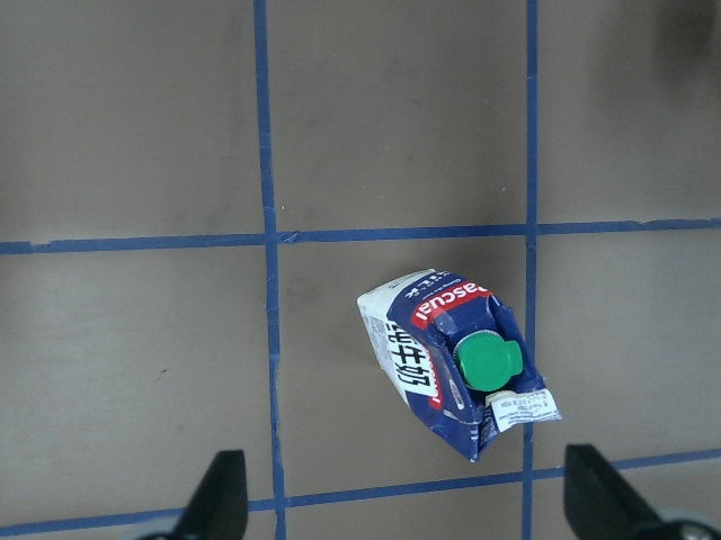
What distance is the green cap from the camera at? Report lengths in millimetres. The scene depth at the green cap is 289 mm.
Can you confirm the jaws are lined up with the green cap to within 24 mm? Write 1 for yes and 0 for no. 0
